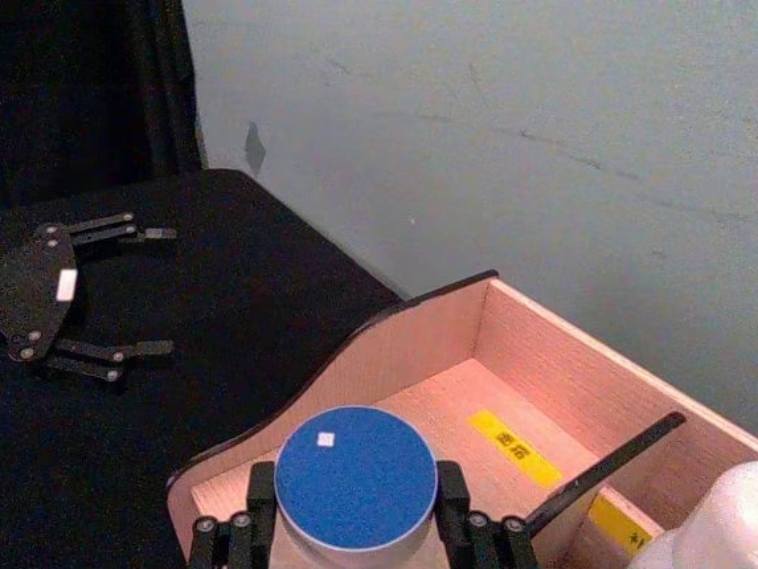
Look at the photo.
What width must the gripper clear to close on the lid?
A. 28mm B. 46mm
-> B.
Work out how far the lid is from the camera's viewpoint.
A. 251mm B. 426mm C. 148mm D. 87mm
-> C.
